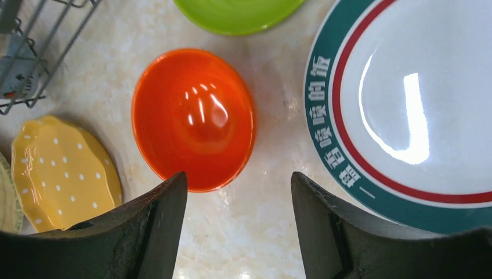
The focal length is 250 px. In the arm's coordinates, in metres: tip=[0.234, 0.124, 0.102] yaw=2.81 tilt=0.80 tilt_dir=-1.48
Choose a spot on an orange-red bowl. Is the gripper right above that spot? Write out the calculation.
Orange-red bowl: at (194, 107)
Going straight down, the gripper lands at: (278, 150)
Offset right in the picture ≈ -0.070 m
Offset up in the picture ≈ 0.037 m
Picture right, in the arm's axes = (cos(yaw), sin(yaw)) = (cos(2.81), sin(2.81)) = (-0.946, 0.326)
Picture up, in the arm's axes = (-sin(yaw), cos(yaw)) = (-0.326, -0.946)
Move = offset right × picture right + offset up × picture up = -0.070 × (-0.946, 0.326) + 0.037 × (-0.326, -0.946) = (0.054, -0.058) m
Target = tip + move = (0.234, 0.124) + (0.054, -0.058) = (0.288, 0.066) m
Distance to move = √(0.054² + (-0.058)²) = 0.079 m
Lined up (within 0.02 m)? 0.079 ≥ 0.02, so no
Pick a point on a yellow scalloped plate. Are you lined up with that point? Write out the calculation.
Yellow scalloped plate: at (64, 171)
Going straight down, the gripper lands at: (278, 150)
Offset right in the picture ≈ -0.292 m
Offset up in the picture ≈ -0.052 m
Picture right, in the arm's axes = (cos(yaw), sin(yaw)) = (cos(2.81), sin(2.81)) = (-0.946, 0.326)
Picture up, in the arm's axes = (-sin(yaw), cos(yaw)) = (-0.326, -0.946)
Move = offset right × picture right + offset up × picture up = -0.292 × (-0.946, 0.326) + (-0.052) × (-0.326, -0.946) = (0.293, -0.046) m
Target = tip + move = (0.234, 0.124) + (0.293, -0.046) = (0.527, 0.078) m
Distance to move = √(0.293² + (-0.046)²) = 0.297 m
Lined up (within 0.02 m)? 0.297 ≥ 0.02, so no
